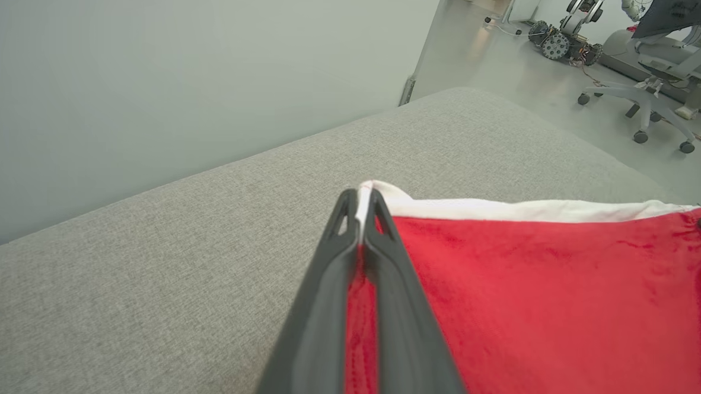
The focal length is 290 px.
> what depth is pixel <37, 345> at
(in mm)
126 millimetres.
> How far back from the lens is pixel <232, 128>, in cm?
52.0 centimetres.
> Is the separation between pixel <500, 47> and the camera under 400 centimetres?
Yes.
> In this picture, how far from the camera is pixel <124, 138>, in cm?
40.5 centimetres.
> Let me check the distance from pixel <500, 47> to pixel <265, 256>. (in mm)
2424 millimetres.
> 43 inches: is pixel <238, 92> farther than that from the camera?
No.
